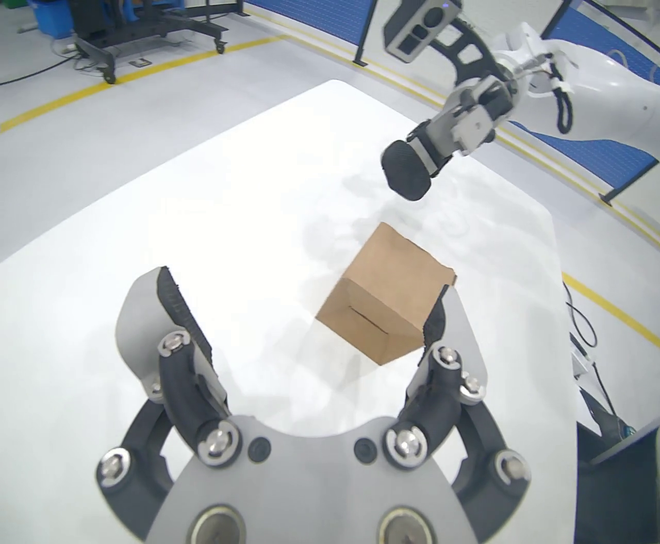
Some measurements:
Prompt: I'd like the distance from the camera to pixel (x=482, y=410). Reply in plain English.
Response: Looks like 78 mm.

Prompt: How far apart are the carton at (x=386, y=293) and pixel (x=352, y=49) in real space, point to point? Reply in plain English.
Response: 3285 mm or so.

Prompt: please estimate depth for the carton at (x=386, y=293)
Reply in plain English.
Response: Maybe 181 mm.

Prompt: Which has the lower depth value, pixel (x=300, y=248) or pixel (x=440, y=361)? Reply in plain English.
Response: Pixel (x=440, y=361) sits closer.

